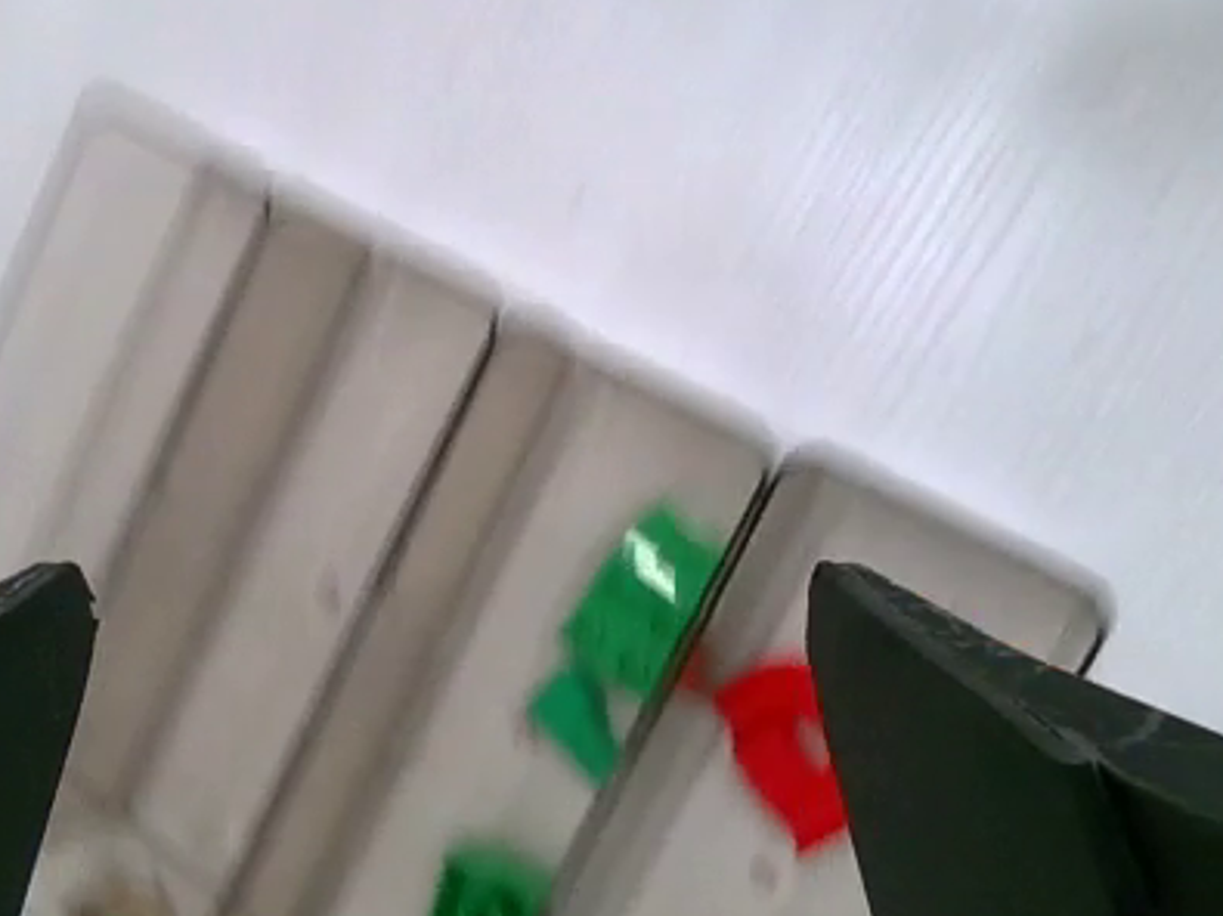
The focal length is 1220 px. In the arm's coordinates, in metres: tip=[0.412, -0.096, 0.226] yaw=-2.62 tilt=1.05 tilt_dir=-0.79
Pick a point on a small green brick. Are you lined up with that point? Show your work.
Small green brick: pixel (493, 892)
Going straight down, the gripper lands at: (779, 582)
Offset right in the image ≈ -0.079 m
Offset up in the image ≈ -0.087 m
Image right, in the arm's axes = (cos(yaw), sin(yaw)) = (cos(-2.62), sin(-2.62)) = (-0.867, -0.498)
Image up, in the arm's axes = (-sin(yaw), cos(yaw)) = (0.498, -0.867)
Move = offset right × image right + offset up × image up = -0.079 × (-0.867, -0.498) + (-0.087) × (0.498, -0.867) = (0.025, 0.115) m
Goal = tip + move = (0.412, -0.096) + (0.025, 0.115) = (0.437, 0.019) m
Distance to move = √(0.025² + 0.115²) = 0.118 m
Lined up (within 0.02 m)? 0.118 ≥ 0.02, so no
